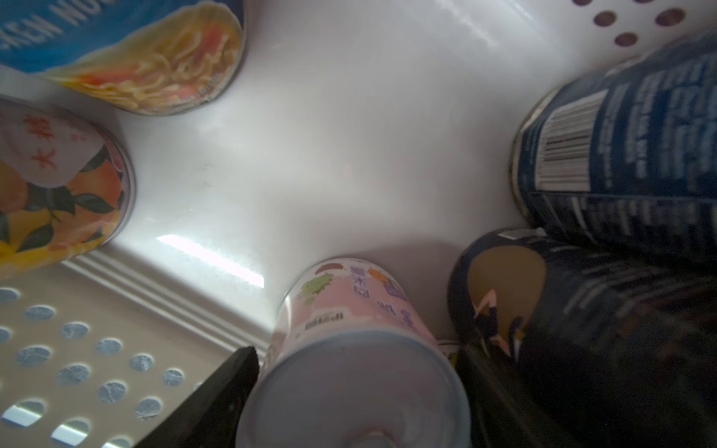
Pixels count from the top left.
Is pixel 298,226 in excess of 77 mm from the lens?
Answer: Yes.
what depth is pixel 630,268 at
I need it in millimetres. Number only.
Answer: 83
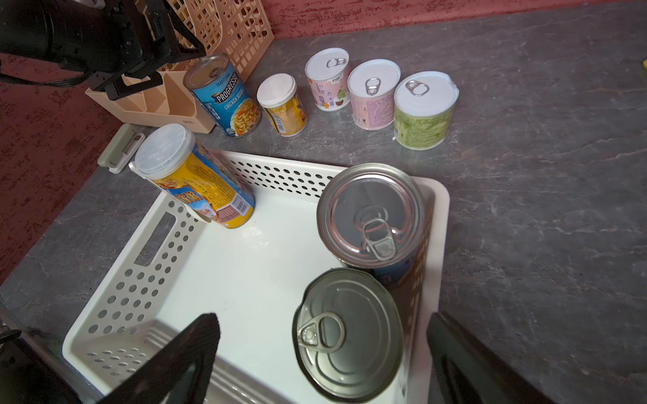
Is pixel 144,370 in excess of 50 mm from the lens?
Answer: Yes.
what depth is pixel 73,66 at
I need it in millimetres. Number only.
Answer: 226
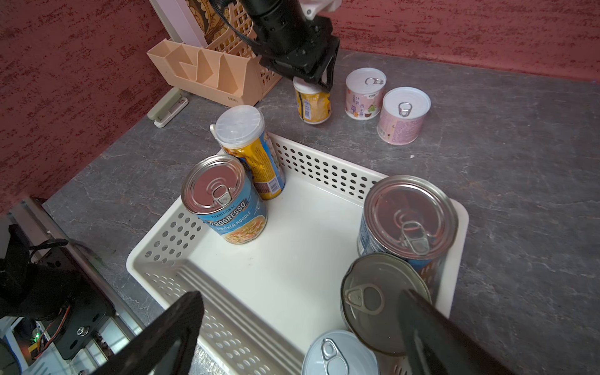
Is pixel 312,240 in excess of 200 mm from the lens?
Answer: Yes.
what depth is pixel 197,269 at
I need it in millimetres. Number only.
Answer: 333
